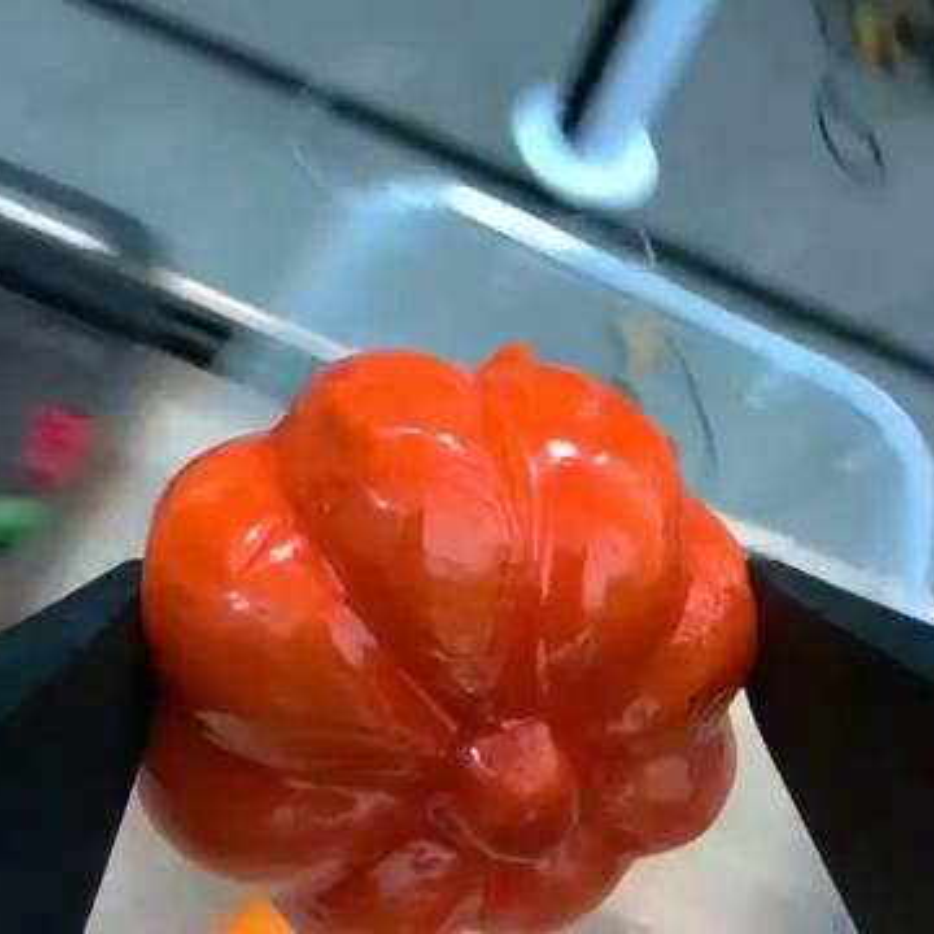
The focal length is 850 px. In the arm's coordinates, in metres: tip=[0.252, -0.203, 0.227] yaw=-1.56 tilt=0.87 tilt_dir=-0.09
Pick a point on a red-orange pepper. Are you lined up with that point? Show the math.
Red-orange pepper: pixel (447, 610)
Where the gripper would land if lowered straight down: (473, 606)
Gap right in the picture ≈ -0.009 m
Gap up in the picture ≈ -0.011 m
Picture right, in the arm's axes = (cos(yaw), sin(yaw)) = (cos(-1.56), sin(-1.56)) = (0.011, -1.000)
Picture up, in the arm's axes = (-sin(yaw), cos(yaw)) = (1.000, 0.011)
Move = gap right × picture right + gap up × picture up = -0.009 × (0.011, -1.000) + (-0.011) × (1.000, 0.011) = (-0.011, 0.009) m
New position = tip + move = (0.252, -0.203) + (-0.011, 0.009) = (0.241, -0.194) m
Distance to move = √((-0.011)² + 0.009²) = 0.014 m
Lined up (within 0.02 m)? 0.014 < 0.02, so yes
